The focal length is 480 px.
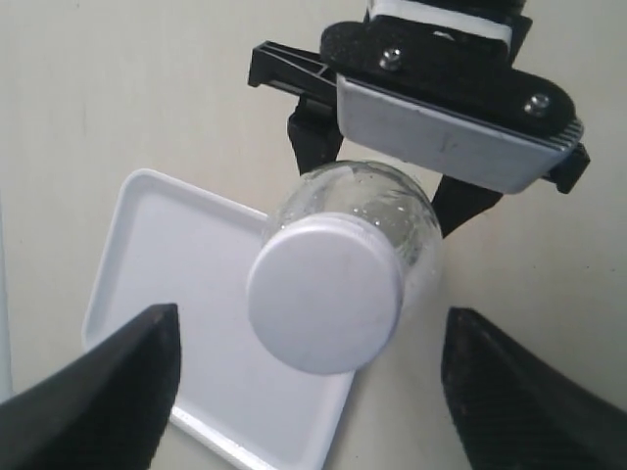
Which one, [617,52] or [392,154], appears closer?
[392,154]

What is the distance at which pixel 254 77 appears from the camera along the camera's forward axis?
247 millimetres

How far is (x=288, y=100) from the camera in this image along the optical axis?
384mm

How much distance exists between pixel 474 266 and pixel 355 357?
22.2 centimetres

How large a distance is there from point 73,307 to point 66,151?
0.512 ft

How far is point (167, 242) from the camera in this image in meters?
0.43

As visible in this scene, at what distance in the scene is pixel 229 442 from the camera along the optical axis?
0.39 meters

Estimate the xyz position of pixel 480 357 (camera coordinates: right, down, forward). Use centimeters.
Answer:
(3.4, 2.9, 9.7)

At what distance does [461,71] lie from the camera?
0.489ft

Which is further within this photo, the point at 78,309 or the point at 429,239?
the point at 78,309

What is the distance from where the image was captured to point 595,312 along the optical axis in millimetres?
291

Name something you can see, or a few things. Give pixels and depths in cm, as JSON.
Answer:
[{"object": "tray", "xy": [168, 275], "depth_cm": 42.5}, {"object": "cap", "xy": [325, 292], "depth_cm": 12.0}]

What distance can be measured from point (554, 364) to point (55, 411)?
0.30 metres

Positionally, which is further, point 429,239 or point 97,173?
point 97,173

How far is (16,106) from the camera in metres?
0.52

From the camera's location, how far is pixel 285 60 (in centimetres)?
23.4

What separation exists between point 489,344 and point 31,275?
51.7 cm

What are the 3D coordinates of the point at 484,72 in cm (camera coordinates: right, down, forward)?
(5.3, -4.3, 14.9)
